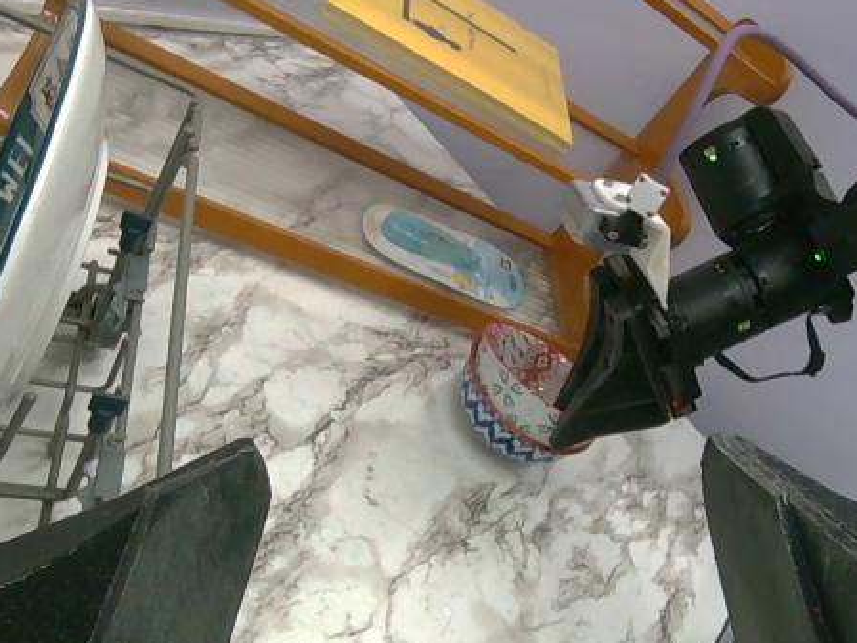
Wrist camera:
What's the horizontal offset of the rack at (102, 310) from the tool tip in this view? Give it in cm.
left: 20.5 cm

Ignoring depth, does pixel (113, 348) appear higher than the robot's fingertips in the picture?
yes

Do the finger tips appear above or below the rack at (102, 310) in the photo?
below

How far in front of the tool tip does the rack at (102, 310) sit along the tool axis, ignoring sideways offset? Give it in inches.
approximately 7.3 in

